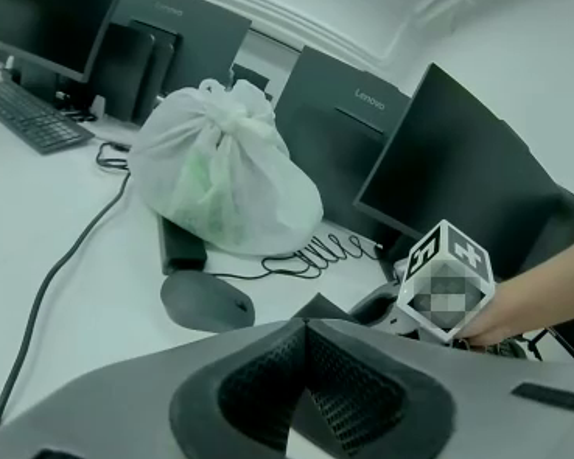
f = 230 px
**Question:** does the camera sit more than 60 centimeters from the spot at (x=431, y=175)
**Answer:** no

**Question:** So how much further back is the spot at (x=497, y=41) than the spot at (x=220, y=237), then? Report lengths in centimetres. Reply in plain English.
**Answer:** The spot at (x=497, y=41) is 78.2 centimeters farther back.

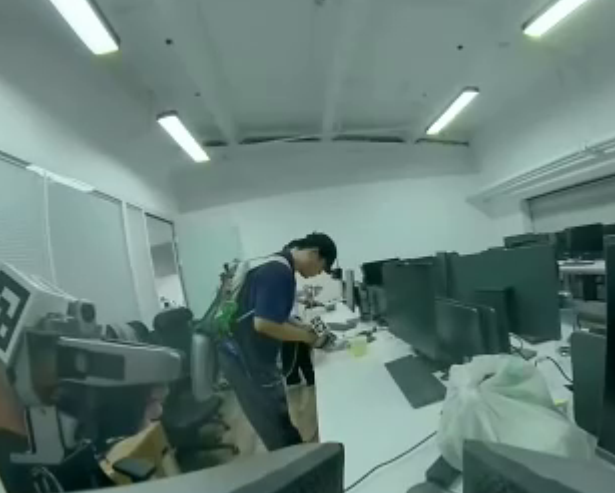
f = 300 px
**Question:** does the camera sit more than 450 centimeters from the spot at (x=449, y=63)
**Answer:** no

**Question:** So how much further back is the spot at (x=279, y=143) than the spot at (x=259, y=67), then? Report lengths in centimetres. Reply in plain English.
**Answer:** The spot at (x=279, y=143) is 151.7 centimeters farther back.

